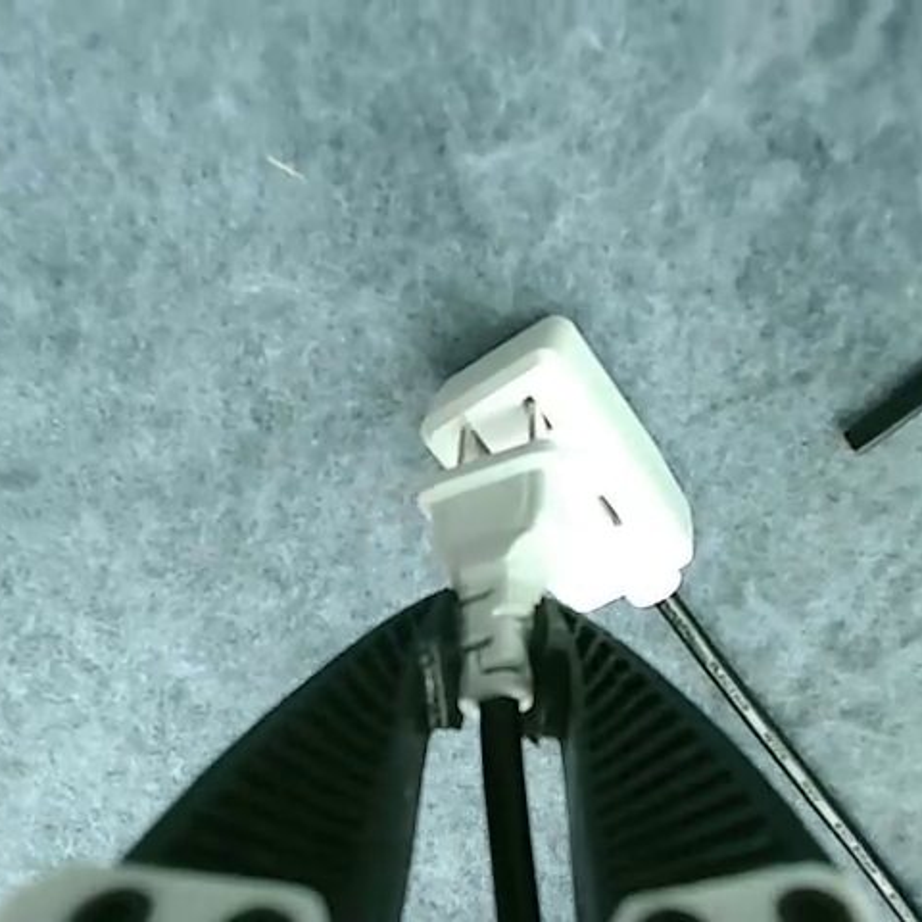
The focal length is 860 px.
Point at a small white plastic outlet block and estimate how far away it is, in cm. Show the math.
Position in the image: (617, 517)
Endpoints: (482, 357), (649, 603)
Apparent span = √((649 - 482)² + (603 - 357)²) = 297 px
Real span ≈ 5.5 cm
Distance = focal length × real span / apparent span = 860 × 5.5 / 297 = 15.9 cm
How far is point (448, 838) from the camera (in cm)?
21.8
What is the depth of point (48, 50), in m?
0.145
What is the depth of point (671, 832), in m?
0.082
